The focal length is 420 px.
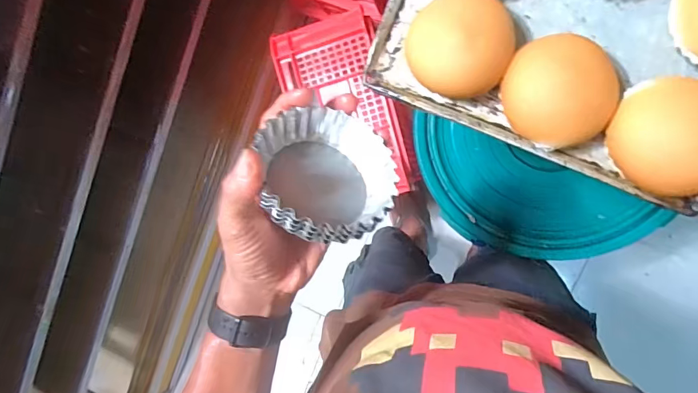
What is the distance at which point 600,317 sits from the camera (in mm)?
1202

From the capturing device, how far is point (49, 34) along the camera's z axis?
652mm

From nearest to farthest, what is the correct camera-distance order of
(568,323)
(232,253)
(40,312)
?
(232,253), (568,323), (40,312)

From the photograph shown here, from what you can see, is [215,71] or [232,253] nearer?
[232,253]

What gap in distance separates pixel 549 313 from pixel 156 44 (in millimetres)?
876

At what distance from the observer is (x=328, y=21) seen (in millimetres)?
784

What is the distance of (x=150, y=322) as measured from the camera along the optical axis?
128.1 cm

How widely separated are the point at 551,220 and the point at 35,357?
1058 mm

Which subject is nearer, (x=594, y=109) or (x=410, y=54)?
(x=594, y=109)

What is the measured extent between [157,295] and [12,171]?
2.294ft

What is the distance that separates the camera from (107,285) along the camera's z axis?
3.290 ft

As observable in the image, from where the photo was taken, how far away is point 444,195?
716 millimetres

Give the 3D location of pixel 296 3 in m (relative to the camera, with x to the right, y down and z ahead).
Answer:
(-0.140, -0.513, 1.110)

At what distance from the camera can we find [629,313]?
118.6cm

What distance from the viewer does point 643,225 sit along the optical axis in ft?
2.123

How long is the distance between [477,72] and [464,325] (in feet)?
0.708

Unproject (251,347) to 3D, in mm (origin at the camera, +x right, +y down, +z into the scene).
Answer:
(-74, 115, 318)

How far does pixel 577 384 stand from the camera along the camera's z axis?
0.905 feet

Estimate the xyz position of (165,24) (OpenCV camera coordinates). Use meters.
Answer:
(-0.387, -0.362, 0.881)

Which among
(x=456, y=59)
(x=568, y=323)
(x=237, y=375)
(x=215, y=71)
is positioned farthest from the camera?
(x=215, y=71)

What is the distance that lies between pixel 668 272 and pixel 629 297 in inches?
4.59

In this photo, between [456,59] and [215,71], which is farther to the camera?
[215,71]
